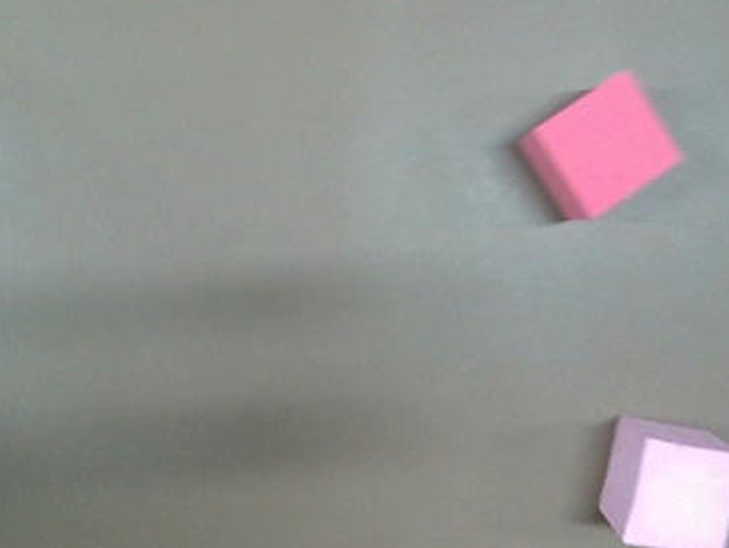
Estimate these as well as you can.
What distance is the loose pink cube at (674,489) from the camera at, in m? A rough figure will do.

0.42

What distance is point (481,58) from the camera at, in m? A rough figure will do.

0.47

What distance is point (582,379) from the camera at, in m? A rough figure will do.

0.48

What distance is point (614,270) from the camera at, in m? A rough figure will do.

0.47

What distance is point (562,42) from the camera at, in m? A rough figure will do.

0.46

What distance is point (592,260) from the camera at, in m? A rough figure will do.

0.47

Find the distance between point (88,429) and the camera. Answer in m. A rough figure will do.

0.50

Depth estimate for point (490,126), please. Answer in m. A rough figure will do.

0.47

